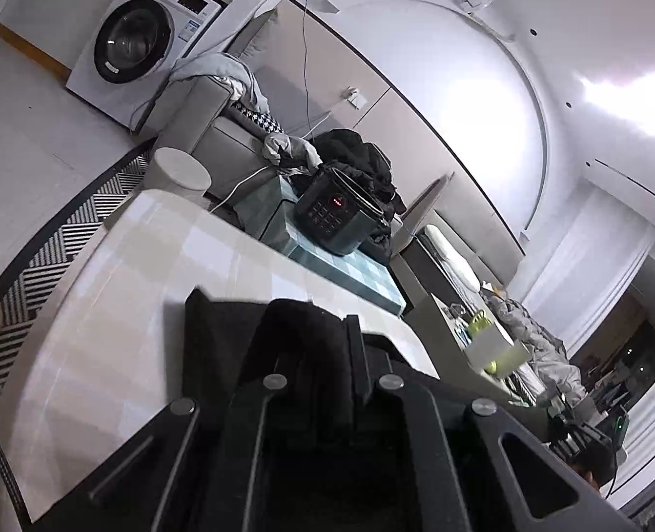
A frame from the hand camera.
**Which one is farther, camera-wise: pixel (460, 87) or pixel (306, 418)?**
pixel (460, 87)

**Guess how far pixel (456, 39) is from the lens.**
8 feet

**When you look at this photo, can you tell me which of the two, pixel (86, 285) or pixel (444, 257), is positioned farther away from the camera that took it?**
pixel (444, 257)

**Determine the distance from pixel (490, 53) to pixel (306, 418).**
13 feet

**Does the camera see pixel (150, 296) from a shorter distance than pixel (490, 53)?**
yes

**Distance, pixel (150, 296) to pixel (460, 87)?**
12 feet

